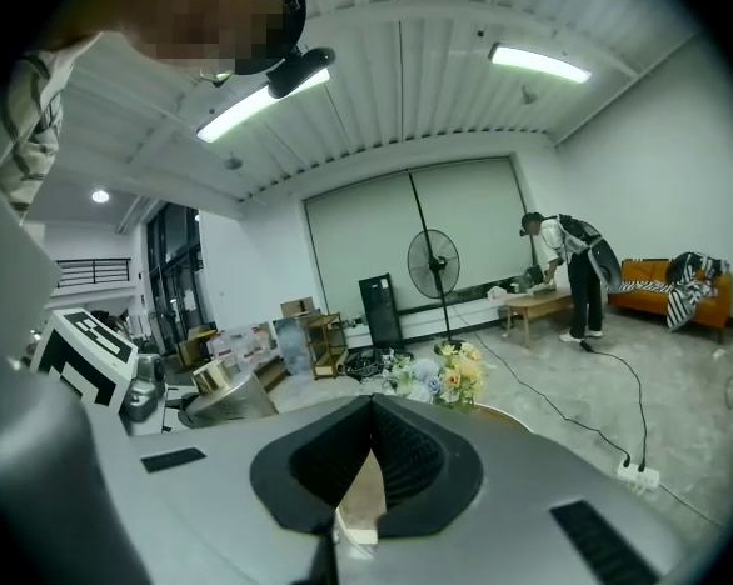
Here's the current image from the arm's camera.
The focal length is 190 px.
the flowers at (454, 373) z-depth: 0.38 meters.
